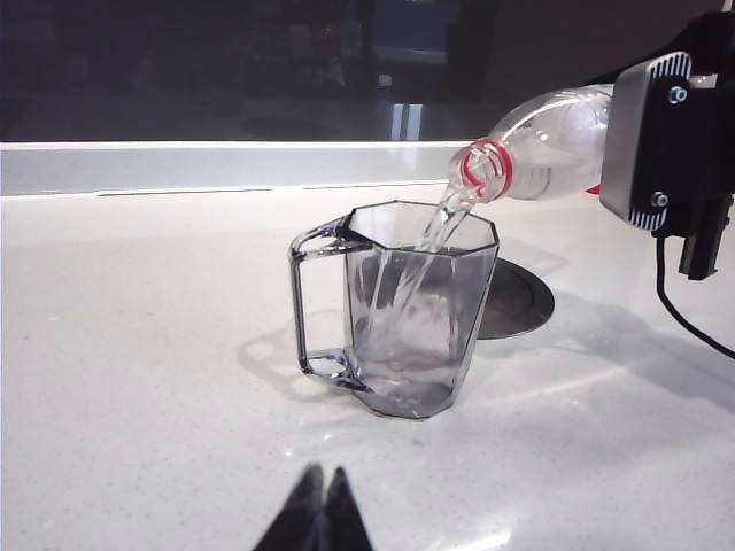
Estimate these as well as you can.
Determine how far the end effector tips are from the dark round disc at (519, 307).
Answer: 34.6 centimeters
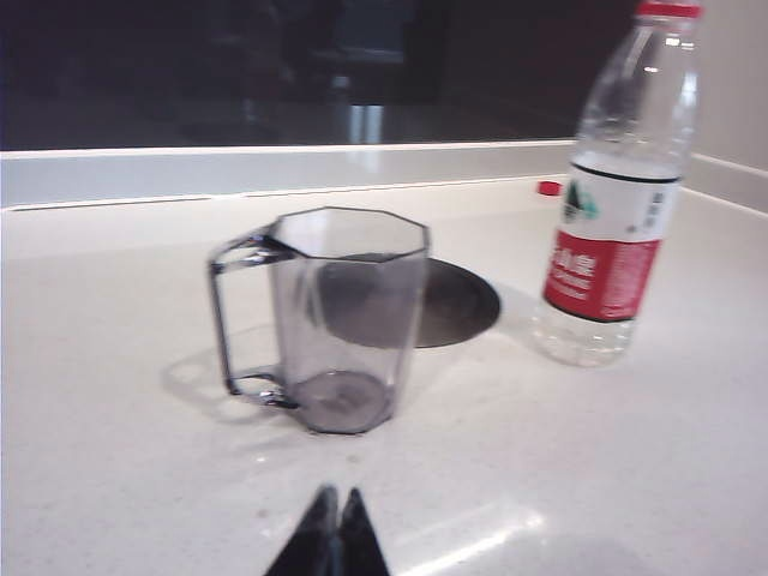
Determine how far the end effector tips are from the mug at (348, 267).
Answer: 15.3 centimeters
